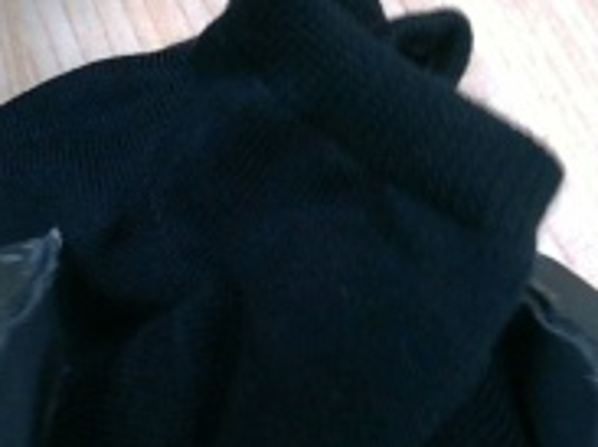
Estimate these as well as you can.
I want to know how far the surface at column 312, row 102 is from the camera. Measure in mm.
88
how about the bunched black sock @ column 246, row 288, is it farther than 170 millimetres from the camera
No
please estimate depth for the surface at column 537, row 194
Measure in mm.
82
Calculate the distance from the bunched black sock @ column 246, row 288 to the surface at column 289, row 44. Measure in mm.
30
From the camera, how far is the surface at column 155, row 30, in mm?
141
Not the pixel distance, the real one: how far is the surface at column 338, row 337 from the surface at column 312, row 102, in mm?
29
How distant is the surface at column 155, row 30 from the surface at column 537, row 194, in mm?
88
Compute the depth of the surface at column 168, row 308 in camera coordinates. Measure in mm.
84
